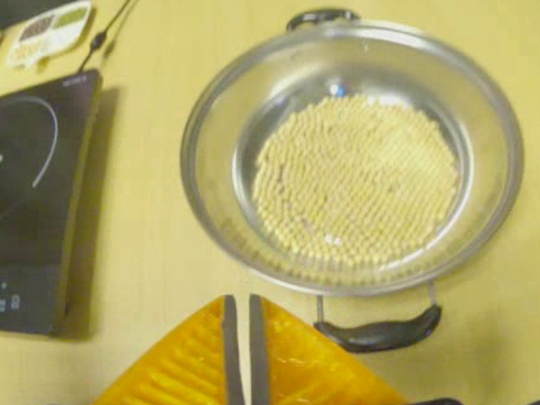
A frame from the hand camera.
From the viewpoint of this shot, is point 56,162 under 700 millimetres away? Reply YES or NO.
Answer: YES
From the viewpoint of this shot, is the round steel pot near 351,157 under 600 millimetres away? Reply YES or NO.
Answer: YES
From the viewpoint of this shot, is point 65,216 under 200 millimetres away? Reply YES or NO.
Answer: NO
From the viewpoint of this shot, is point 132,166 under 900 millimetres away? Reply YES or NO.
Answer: YES
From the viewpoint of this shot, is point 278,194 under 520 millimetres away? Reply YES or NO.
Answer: YES
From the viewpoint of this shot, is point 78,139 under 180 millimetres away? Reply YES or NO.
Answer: NO
